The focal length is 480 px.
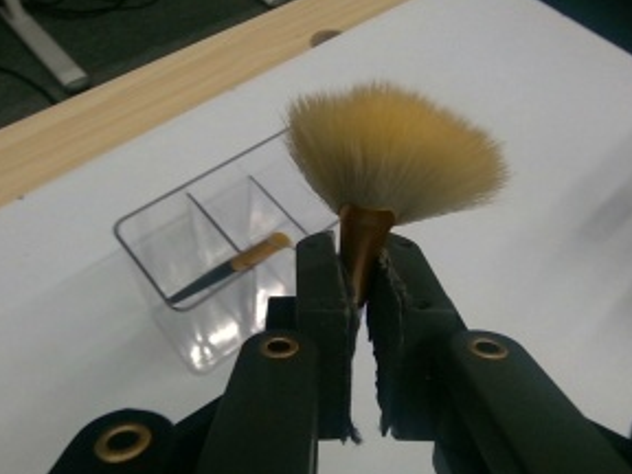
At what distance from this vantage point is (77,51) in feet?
4.569

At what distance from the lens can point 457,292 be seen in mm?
351

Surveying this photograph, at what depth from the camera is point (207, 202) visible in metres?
0.269

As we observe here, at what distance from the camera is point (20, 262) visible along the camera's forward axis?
1.068ft

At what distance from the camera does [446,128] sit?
3.74 inches

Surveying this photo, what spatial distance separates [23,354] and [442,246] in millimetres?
299

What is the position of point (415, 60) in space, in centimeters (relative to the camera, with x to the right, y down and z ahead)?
(10.1, -18.0, 48.6)

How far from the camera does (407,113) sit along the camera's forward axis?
0.095 meters

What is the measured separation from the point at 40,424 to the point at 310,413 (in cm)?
28.1

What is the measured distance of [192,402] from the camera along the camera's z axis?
29.0cm

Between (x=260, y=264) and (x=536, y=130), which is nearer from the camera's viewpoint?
(x=260, y=264)

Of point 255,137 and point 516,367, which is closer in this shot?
point 516,367

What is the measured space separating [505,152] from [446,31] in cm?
17.2

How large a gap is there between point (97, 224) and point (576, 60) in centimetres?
50.6

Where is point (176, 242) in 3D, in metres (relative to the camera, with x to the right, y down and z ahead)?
(-0.080, 0.003, 0.273)

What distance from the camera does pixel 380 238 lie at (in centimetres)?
9.6

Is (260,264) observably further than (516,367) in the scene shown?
Yes

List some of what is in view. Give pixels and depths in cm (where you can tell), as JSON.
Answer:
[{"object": "organizer", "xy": [222, 255]}, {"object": "fan makeup brush", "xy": [393, 159], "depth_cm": 9.1}]
